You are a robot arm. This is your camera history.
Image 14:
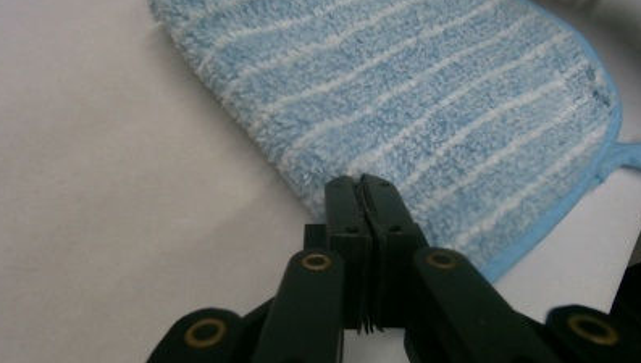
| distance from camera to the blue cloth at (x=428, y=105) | 127 mm |
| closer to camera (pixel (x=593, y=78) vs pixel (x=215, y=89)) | pixel (x=215, y=89) |
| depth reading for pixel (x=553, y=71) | 160 mm |
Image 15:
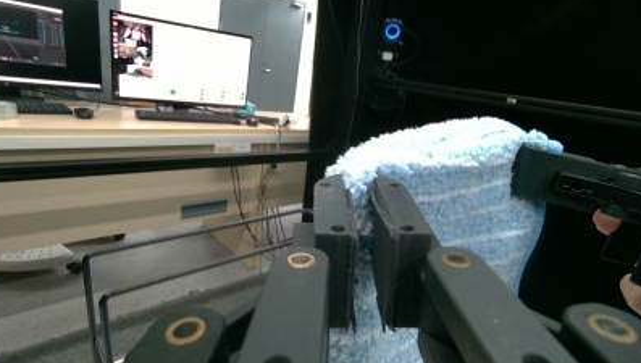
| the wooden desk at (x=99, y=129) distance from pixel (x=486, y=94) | 1309 mm |
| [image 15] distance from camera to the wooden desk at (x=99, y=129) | 1199 mm |
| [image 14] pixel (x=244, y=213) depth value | 112 mm |
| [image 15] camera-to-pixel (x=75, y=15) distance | 1373 mm |
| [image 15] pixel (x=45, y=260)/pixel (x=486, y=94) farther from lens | pixel (x=45, y=260) |
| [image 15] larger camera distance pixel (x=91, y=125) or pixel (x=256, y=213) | pixel (x=256, y=213) |
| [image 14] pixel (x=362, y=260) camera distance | 75 mm |
